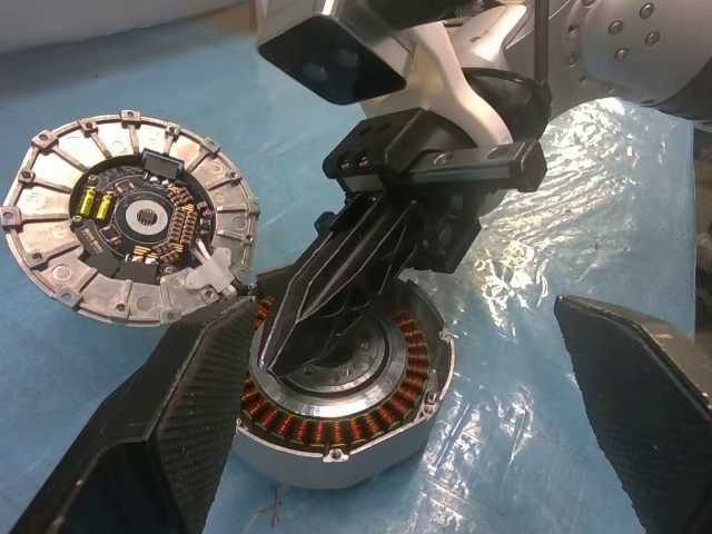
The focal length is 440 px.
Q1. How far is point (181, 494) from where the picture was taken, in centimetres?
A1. around 6.6 centimetres

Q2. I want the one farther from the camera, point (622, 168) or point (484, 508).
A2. point (622, 168)

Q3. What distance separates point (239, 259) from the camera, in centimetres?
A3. around 17.9 centimetres

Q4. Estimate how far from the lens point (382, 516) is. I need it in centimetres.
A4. around 14.7 centimetres

